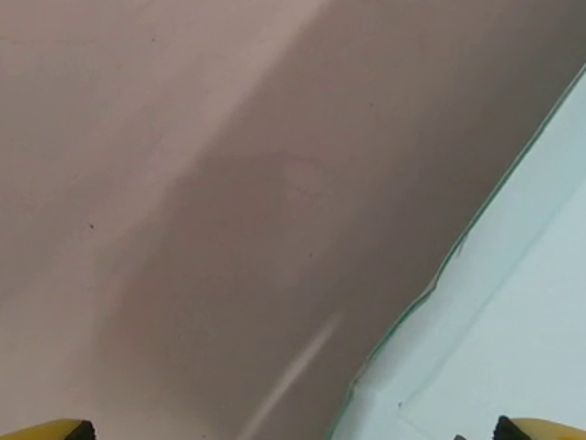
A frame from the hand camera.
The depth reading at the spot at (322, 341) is 6 inches.
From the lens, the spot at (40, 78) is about 6 inches away.
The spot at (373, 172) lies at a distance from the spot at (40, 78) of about 3 inches.
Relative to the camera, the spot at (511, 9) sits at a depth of 6 inches.
